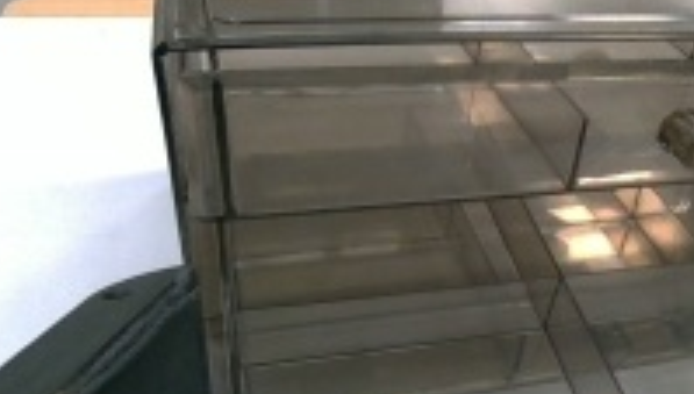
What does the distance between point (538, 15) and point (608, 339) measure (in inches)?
3.72

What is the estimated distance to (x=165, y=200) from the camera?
28.6 centimetres

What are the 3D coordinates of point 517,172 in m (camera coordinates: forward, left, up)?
(0.160, -0.037, 0.005)

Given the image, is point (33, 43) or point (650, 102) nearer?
point (650, 102)

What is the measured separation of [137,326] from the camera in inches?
3.02

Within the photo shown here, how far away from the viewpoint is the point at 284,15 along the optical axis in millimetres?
154

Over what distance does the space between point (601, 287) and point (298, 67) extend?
0.345ft

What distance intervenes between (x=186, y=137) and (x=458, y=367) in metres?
0.100

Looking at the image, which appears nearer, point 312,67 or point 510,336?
point 312,67

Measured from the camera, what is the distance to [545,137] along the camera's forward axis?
0.515 ft

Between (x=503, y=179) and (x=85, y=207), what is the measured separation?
0.568 ft

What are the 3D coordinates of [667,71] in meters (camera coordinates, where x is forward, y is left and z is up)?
(0.154, -0.068, 0.027)

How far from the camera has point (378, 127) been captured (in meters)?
0.150

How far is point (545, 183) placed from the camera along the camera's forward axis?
0.535ft

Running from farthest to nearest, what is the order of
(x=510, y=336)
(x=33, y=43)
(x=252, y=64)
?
1. (x=33, y=43)
2. (x=510, y=336)
3. (x=252, y=64)

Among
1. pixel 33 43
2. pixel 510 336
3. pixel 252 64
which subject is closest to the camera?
pixel 252 64

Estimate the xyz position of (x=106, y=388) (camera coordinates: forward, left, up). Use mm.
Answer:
(69, 21, -17)

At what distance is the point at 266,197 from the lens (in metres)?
0.152

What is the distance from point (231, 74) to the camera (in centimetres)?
14.0

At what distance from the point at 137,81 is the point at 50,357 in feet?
1.004

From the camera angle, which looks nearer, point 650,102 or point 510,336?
point 650,102

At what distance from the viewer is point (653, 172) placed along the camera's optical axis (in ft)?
0.541

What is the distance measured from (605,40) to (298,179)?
0.067 m
